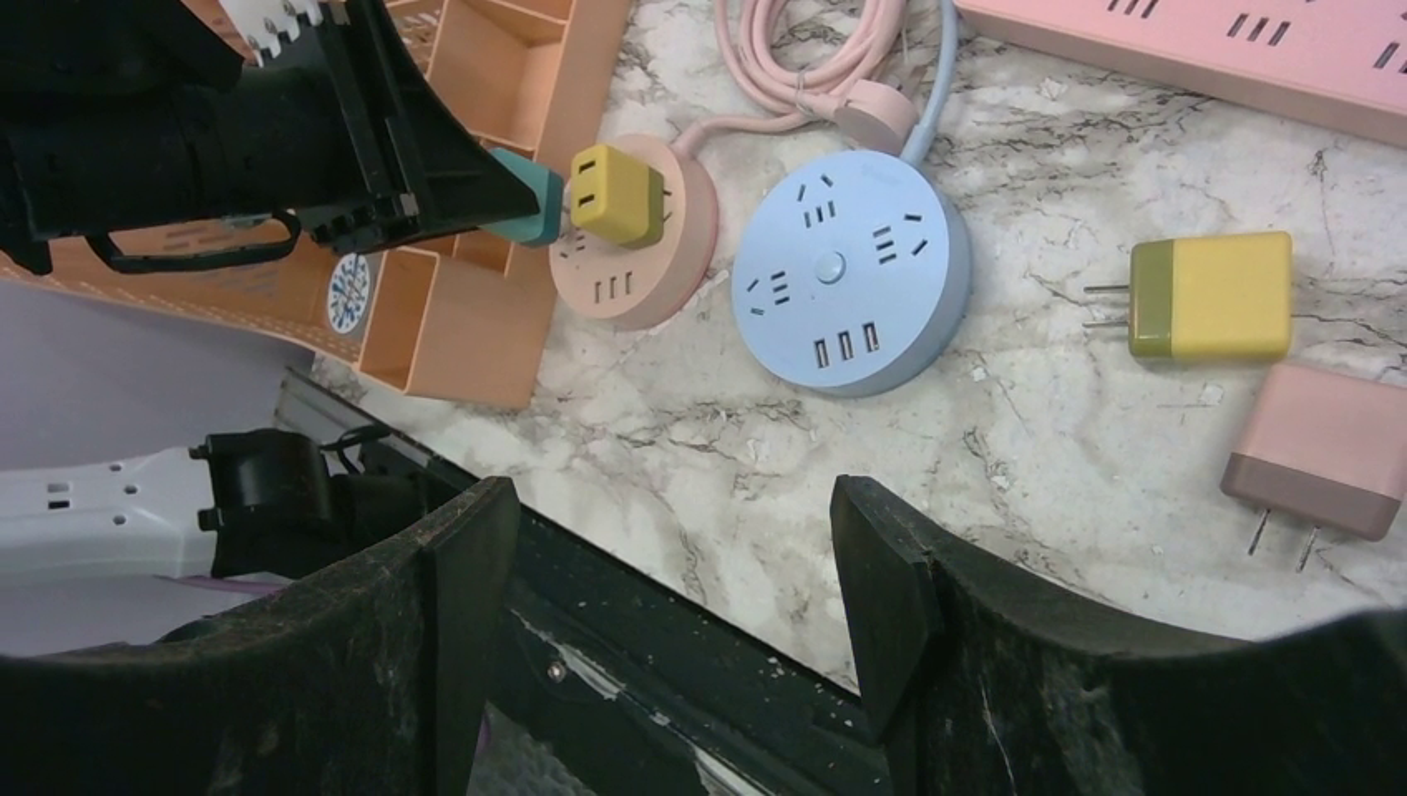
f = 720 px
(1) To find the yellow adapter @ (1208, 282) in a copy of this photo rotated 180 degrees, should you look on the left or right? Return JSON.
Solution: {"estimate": "left"}
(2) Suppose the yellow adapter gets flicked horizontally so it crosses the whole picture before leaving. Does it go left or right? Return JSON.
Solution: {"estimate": "left"}
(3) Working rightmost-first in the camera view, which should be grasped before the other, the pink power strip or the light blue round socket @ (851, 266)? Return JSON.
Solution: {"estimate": "the pink power strip"}
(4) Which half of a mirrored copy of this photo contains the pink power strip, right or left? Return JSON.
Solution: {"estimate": "left"}
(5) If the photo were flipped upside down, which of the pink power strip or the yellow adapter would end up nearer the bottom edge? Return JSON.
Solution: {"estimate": "the pink power strip"}
